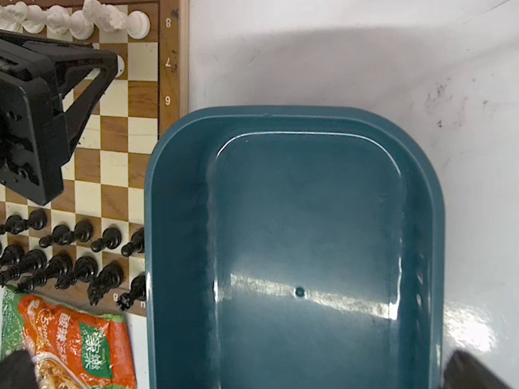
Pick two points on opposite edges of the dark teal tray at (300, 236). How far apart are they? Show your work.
Actual size ~ 16.7 cm
Opposite edges: (147, 318), (442, 318)
Size in pixels = 442 - 147 = 295 px
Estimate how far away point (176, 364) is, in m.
0.280
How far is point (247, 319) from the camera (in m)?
0.305
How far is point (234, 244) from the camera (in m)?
0.304
